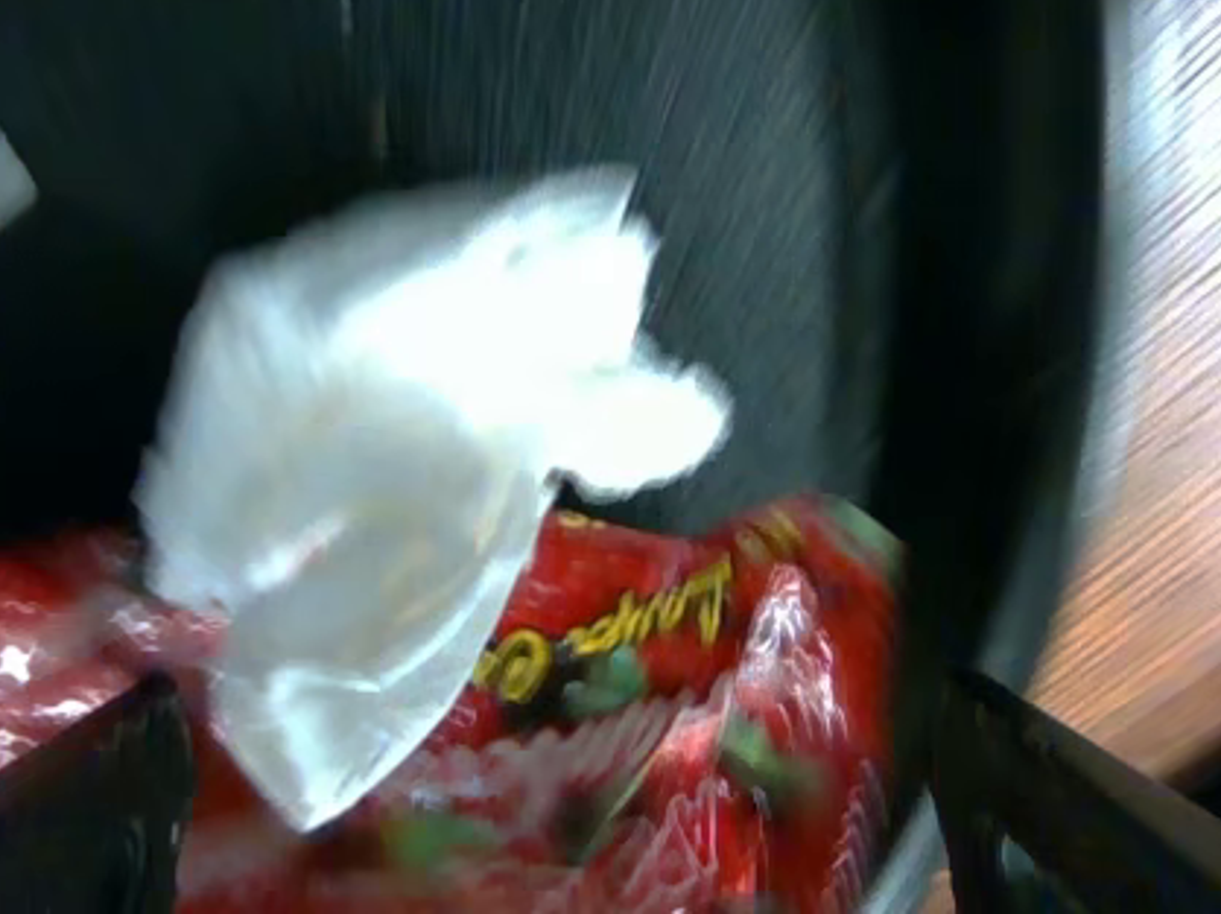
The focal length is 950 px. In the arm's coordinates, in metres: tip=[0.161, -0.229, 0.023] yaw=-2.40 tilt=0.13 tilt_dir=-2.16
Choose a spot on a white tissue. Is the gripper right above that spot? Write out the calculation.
White tissue: at (395, 506)
Spot straight below the gripper: (553, 685)
Error right in the picture ≈ -0.015 m
Error up in the picture ≈ 0.022 m
Picture right, in the arm's axes = (cos(yaw), sin(yaw)) = (cos(-2.40), sin(-2.40)) = (-0.737, -0.675)
Picture up, in the arm's axes = (-sin(yaw), cos(yaw)) = (0.675, -0.737)
Move = error right × picture right + error up × picture up = -0.015 × (-0.737, -0.675) + 0.022 × (0.675, -0.737) = (0.026, -0.006) m
Goal = tip + move = (0.161, -0.229) + (0.026, -0.006) = (0.187, -0.235) m
Length of the move = √(0.026² + (-0.006)²) = 0.027 m
Lined up (within 0.02 m)? 0.027 ≥ 0.02, so no
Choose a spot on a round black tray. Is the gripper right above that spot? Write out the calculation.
Round black tray: at (71, 39)
Spot straight below the gripper: (553, 685)
Error right in the picture ≈ -0.046 m
Error up in the picture ≈ 0.062 m
Picture right, in the arm's axes = (cos(yaw), sin(yaw)) = (cos(-2.40), sin(-2.40)) = (-0.737, -0.675)
Picture up, in the arm's axes = (-sin(yaw), cos(yaw)) = (0.675, -0.737)
Move = error right × picture right + error up × picture up = -0.046 × (-0.737, -0.675) + 0.062 × (0.675, -0.737) = (0.076, -0.015) m
Goal = tip + move = (0.161, -0.229) + (0.076, -0.015) = (0.237, -0.244) m
Length of the move = √(0.076² + (-0.015)²) = 0.077 m
Lined up (within 0.02 m)? 0.077 ≥ 0.02, so no
